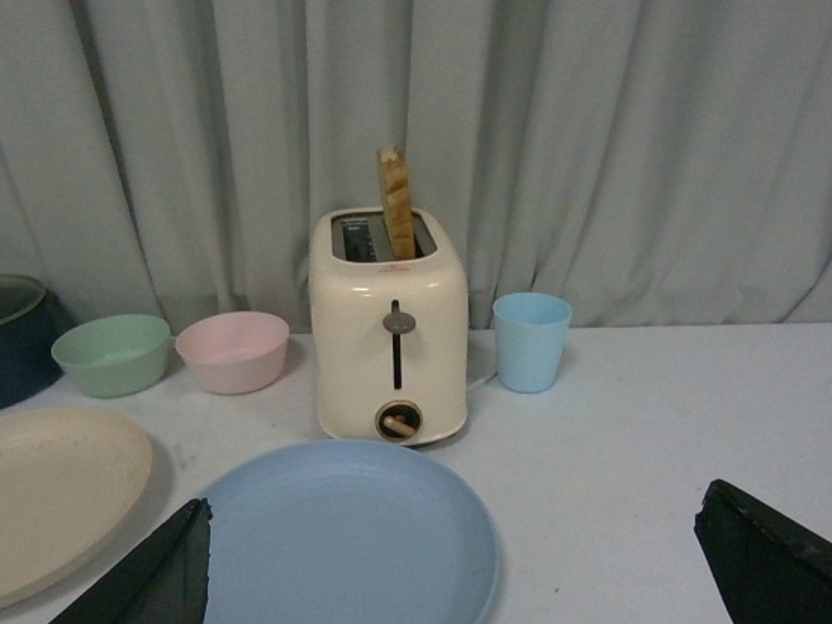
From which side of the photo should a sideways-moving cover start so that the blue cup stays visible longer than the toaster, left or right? Left
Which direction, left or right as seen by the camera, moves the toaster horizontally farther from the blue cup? Left
